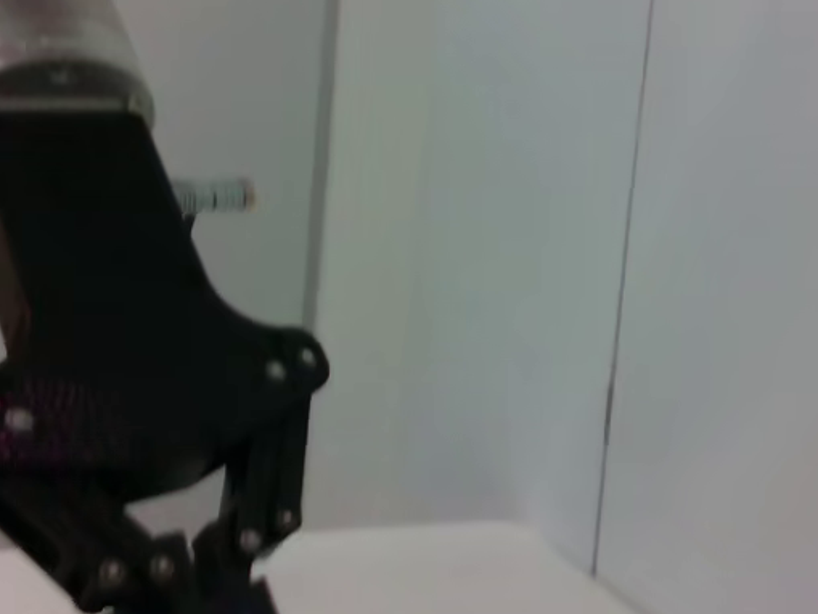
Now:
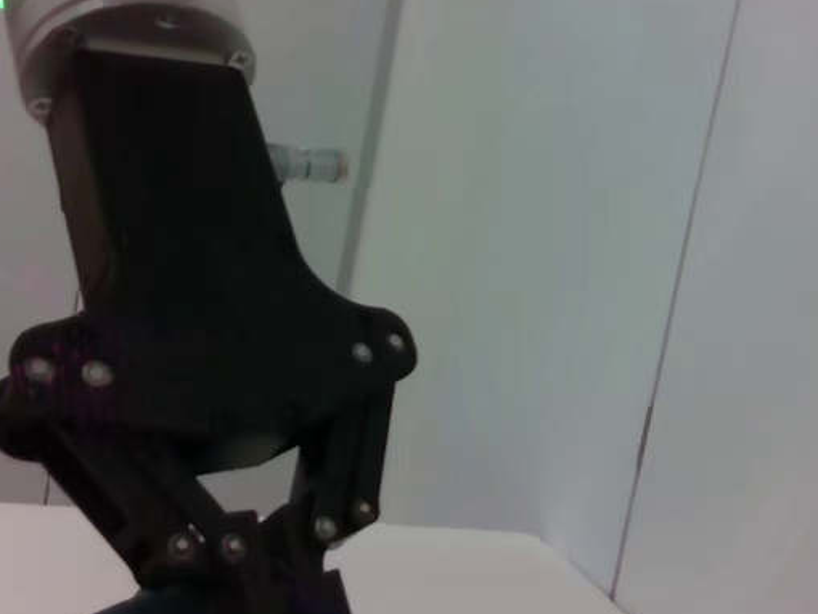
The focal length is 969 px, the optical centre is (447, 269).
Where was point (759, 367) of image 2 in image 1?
[705, 338]
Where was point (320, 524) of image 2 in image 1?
[245, 537]
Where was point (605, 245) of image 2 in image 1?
[552, 233]
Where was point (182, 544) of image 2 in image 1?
[112, 570]
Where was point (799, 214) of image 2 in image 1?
[728, 187]
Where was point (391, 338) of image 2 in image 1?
[303, 354]
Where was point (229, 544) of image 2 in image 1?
[157, 565]
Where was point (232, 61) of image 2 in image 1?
[131, 106]
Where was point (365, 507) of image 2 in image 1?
[288, 516]
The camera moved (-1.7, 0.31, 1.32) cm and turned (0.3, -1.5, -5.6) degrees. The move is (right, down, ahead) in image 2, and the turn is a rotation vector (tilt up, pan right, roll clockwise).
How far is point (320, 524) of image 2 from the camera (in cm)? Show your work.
Match in image 1: (245, 537)
Lens distortion: small
With the camera's turn undone = (245, 537) rotated by (-0.3, 1.5, 5.6) degrees = (246, 521)
Shift in x = 246 - 320 = -74 px
Pixels from centre = 246 - 447 = -201 px
Depth = (focal length * move right - pixels from centre * move ahead) / shift = (969 * (-1.7) - (-201) * 1.32) / (-74) = (-1647.3 - (-265.32)) / (-74) = -1381.98 / (-74) = 18.7 cm
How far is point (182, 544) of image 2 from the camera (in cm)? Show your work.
Match in image 1: (112, 570)
Lens distortion: small
With the camera's turn undone = (112, 570) rotated by (-0.3, 1.5, 5.6) degrees = (112, 540)
Shift in x = 112 - 182 = -70 px
Pixels from centre = 112 - 447 = -335 px
Depth = (focal length * move right - pixels from centre * move ahead) / shift = (969 * (-1.7) - (-335) * 1.32) / (-70) = (-1647.3 - (-442.2)) / (-70) = -1205.1 / (-70) = 17.2 cm
